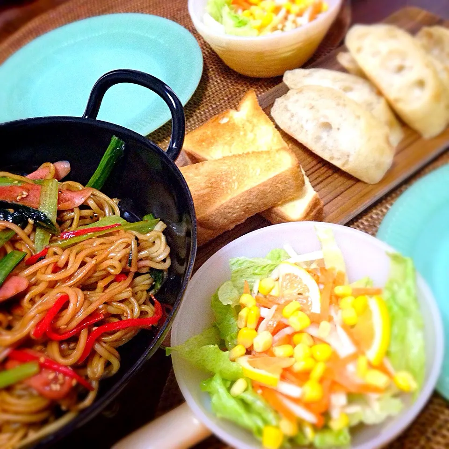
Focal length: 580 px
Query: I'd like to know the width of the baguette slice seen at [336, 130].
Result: ~5.4 cm
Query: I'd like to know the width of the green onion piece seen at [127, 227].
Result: ~1.2 cm
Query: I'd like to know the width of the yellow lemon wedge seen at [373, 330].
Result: ~2.5 cm
